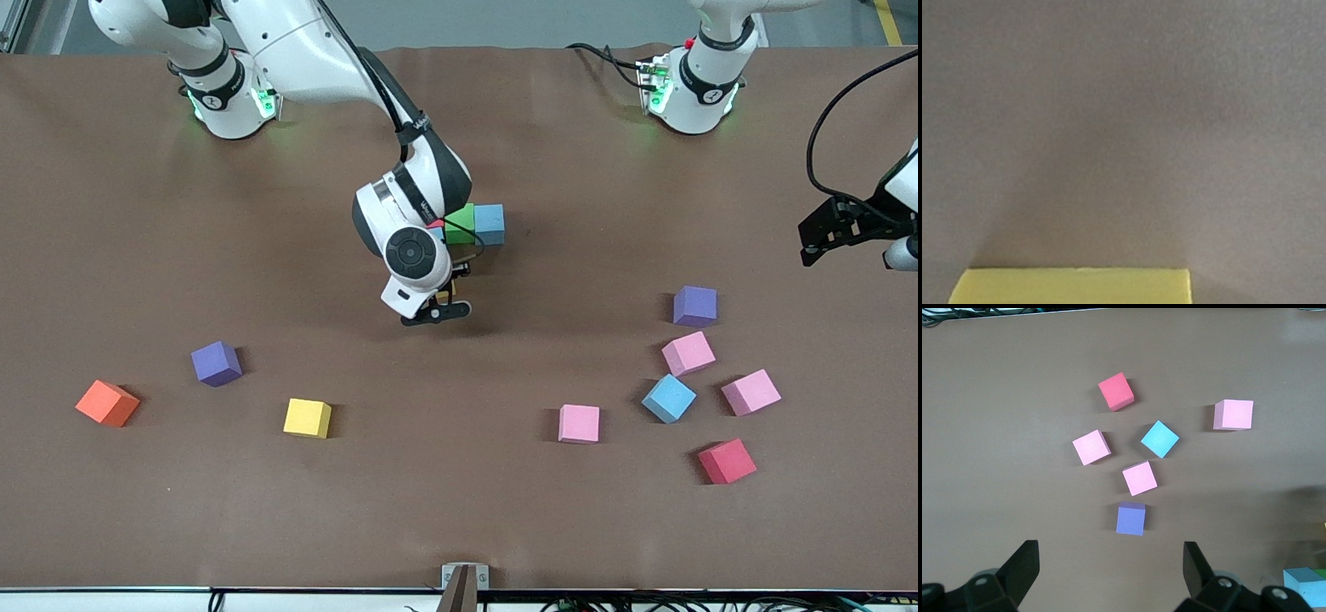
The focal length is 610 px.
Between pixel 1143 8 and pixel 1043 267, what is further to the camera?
pixel 1043 267

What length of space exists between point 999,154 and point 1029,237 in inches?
0.96

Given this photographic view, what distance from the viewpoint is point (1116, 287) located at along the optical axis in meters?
0.155

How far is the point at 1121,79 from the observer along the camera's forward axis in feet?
0.484

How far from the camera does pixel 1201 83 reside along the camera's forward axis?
0.147m

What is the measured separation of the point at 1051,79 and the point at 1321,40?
6.4cm

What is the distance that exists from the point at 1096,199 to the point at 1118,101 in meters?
0.027

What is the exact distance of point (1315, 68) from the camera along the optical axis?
145mm

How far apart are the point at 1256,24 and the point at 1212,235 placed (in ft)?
0.179

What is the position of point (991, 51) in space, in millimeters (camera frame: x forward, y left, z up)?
(147, 32, 24)

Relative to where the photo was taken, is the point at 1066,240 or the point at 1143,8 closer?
the point at 1143,8

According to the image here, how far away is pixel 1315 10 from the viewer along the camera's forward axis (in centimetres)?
14.0

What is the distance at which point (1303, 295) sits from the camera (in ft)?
0.540

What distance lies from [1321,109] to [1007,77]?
0.250ft

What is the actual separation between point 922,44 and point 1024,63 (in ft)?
0.082

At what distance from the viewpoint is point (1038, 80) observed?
5.86 inches

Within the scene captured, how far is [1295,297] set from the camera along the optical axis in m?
0.165

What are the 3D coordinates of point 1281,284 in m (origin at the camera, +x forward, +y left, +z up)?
(0.164, -0.043, -0.036)

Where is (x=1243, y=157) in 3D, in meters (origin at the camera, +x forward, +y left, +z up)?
(0.153, -0.030, -0.002)

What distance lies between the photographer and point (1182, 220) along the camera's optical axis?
6.26 inches
